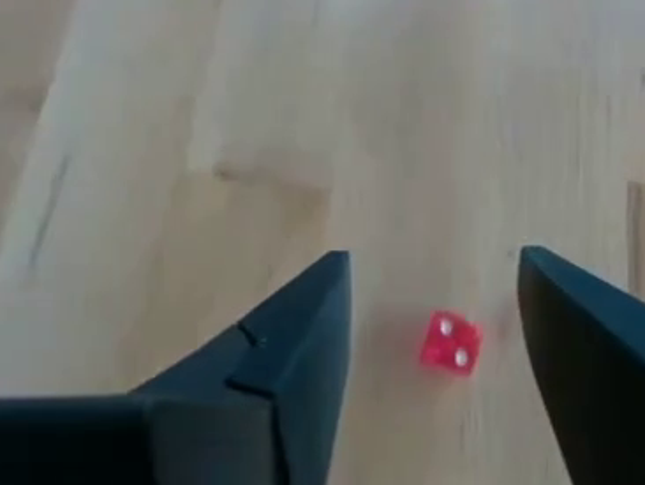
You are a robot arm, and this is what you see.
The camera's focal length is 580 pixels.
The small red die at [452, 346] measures 1.3 centimeters across.
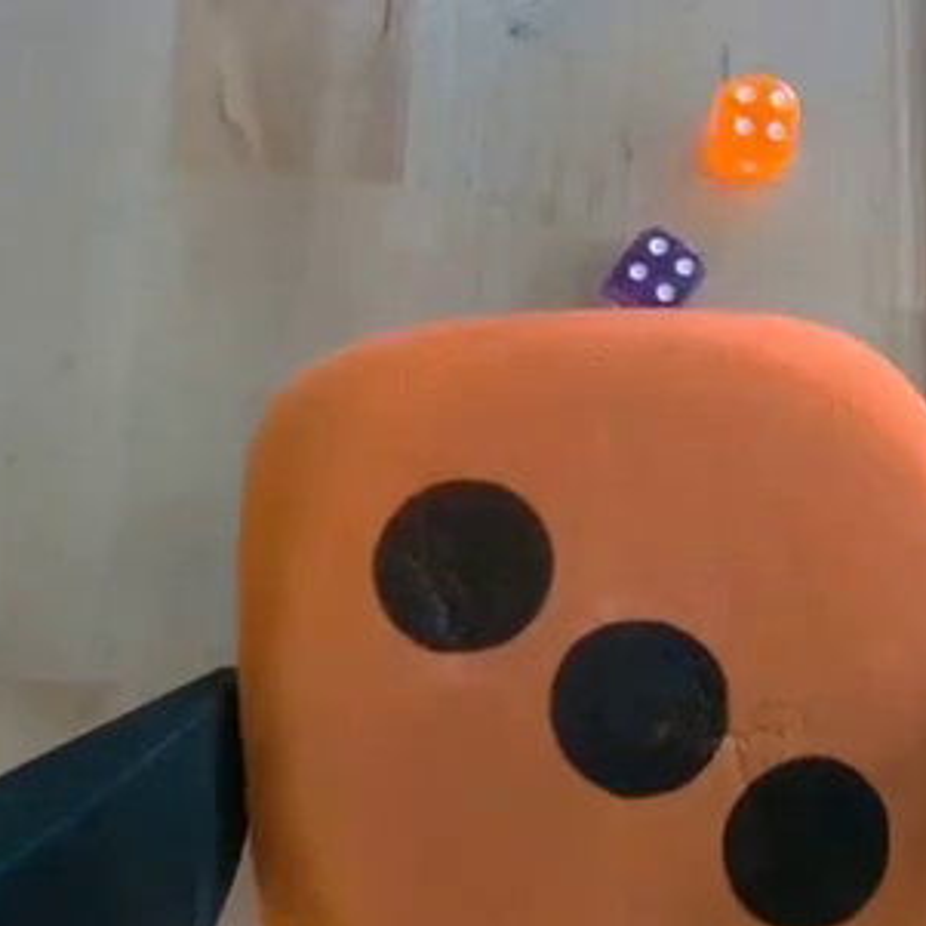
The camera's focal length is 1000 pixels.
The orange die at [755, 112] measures 1.6 centimeters across.
